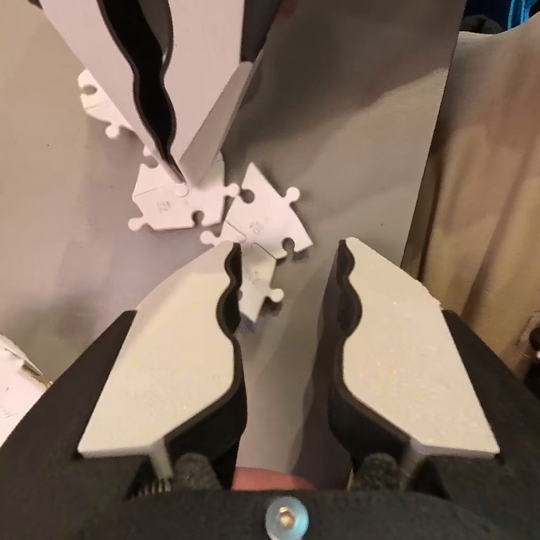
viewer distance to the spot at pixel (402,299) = 9.4 centimeters
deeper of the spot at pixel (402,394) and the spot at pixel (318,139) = the spot at pixel (318,139)
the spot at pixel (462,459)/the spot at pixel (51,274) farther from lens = the spot at pixel (51,274)
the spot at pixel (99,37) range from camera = 10.0 centimeters
